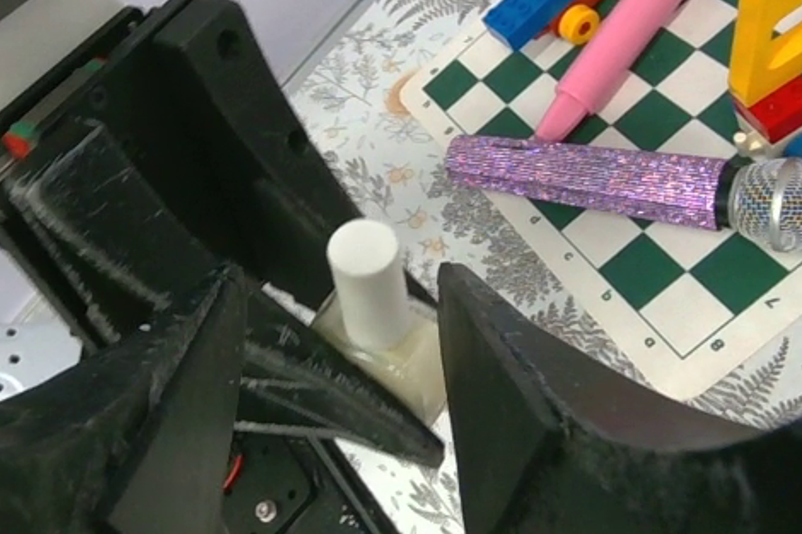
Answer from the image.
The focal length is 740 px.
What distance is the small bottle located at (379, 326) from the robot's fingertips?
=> I'd put it at 2.8 cm.
